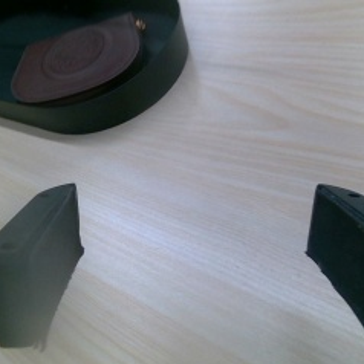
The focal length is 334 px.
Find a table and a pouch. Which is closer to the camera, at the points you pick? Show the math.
Table: pixel (268, 121), depth ≈ 21.2 cm
Pouch: pixel (74, 64), depth ≈ 25.3 cm
Compare the depths: 21.2 < 25.3
Closer: table
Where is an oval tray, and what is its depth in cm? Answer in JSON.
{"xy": [94, 115], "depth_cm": 23.4}
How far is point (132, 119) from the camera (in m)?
0.247
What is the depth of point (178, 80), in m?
0.256
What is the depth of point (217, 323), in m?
0.160
